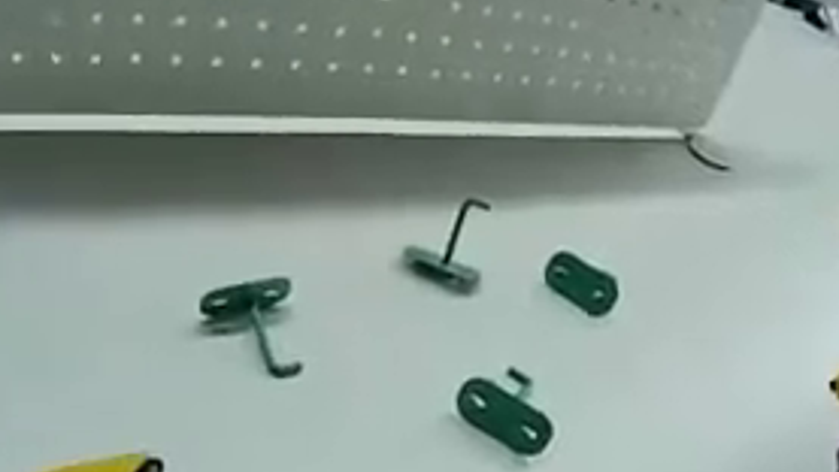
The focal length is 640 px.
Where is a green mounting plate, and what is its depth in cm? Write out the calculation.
Pixel: (573, 276)
Endpoints: (548, 260), (613, 305)
Size in the image = sqrt((613 - 548)**2 + (305 - 260)**2) = 79 px
Real size ~ 4.5 cm
Depth = focal length * real size / size in the image = 640 * 4.5 / 79 = 36.5 cm
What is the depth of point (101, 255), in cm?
27.1
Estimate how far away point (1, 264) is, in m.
0.24
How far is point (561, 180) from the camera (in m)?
0.48
